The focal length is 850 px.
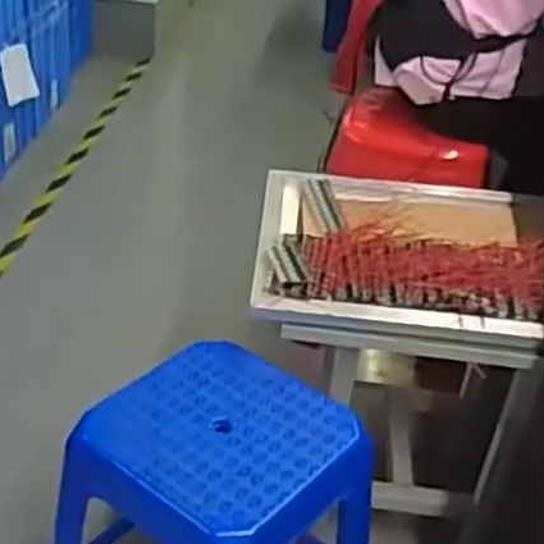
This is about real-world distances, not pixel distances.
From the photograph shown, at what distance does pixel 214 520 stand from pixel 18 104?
198.3 cm

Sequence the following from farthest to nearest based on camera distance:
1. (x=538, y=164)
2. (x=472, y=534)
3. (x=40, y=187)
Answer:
1. (x=40, y=187)
2. (x=538, y=164)
3. (x=472, y=534)

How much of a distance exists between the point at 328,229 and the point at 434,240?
168mm

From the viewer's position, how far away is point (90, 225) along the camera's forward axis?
1953 millimetres

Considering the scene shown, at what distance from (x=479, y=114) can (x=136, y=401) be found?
1283 mm

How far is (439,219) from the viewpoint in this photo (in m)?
1.307

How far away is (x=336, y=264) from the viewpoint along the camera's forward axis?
1225 mm

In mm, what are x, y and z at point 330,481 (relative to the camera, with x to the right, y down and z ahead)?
(68, 245, 988)

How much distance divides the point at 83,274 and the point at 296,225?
706 mm

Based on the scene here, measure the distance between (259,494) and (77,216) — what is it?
1.169 metres

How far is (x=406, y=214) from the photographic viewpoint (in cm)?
129.4

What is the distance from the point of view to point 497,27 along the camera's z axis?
1603 millimetres

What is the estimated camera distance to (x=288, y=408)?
3.451 ft

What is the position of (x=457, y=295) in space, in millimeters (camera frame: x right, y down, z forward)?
(253, 33, 1194)

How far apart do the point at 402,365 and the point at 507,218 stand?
919mm

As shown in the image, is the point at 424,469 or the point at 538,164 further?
the point at 538,164

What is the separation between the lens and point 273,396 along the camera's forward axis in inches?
42.47

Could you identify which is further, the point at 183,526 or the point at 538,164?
the point at 538,164

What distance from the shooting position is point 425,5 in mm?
1765

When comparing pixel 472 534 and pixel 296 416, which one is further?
pixel 472 534

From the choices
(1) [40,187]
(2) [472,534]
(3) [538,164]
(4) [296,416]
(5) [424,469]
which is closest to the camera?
(4) [296,416]

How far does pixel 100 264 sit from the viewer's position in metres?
1.955

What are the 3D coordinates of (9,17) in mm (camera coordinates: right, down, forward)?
(-780, -755, 2504)
